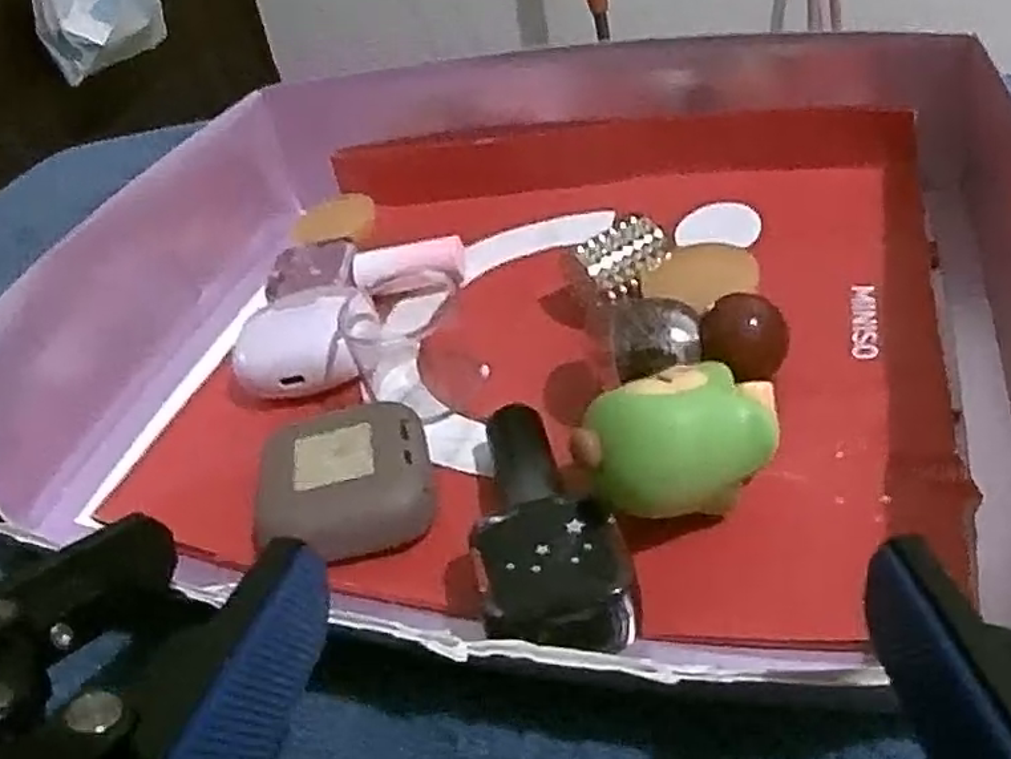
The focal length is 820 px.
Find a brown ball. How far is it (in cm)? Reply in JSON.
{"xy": [741, 334], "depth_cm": 21.7}
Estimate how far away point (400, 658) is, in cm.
17.8
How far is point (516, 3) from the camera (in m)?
1.39
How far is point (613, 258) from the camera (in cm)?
26.3
